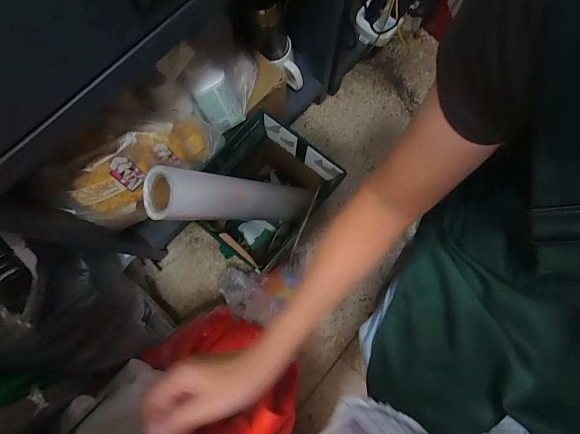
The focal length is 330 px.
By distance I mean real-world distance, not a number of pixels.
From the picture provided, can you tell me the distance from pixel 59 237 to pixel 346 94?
70.3cm

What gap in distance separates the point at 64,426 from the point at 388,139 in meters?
0.831

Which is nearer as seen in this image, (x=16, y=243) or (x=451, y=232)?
(x=16, y=243)

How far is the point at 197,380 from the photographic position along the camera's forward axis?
0.315 m

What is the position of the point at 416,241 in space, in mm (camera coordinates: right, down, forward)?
(184, 36, 485)

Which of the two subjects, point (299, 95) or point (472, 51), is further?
point (299, 95)

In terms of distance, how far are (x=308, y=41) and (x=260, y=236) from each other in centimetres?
39.1

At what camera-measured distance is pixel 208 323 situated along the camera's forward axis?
1.899 feet

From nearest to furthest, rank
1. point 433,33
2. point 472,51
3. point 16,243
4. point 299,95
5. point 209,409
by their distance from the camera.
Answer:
point 472,51 < point 209,409 < point 16,243 < point 299,95 < point 433,33

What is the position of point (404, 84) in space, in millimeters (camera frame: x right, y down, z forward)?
(296, -344, 866)

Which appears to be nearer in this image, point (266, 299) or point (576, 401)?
point (576, 401)

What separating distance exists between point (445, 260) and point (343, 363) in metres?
0.380

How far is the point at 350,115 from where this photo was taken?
2.735 feet

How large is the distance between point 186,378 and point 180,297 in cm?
45.1

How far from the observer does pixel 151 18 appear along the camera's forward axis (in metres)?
0.287

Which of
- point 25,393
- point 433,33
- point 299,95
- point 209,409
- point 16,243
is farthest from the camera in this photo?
point 433,33

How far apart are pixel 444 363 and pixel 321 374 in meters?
0.343

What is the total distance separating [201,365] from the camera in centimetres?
32.3

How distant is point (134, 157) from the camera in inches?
17.38

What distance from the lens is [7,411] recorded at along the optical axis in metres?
0.402

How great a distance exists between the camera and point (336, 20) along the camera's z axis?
59.0 centimetres

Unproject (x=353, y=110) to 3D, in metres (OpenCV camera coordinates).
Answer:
(0.160, -0.268, 0.837)

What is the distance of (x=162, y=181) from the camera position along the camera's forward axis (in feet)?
1.454
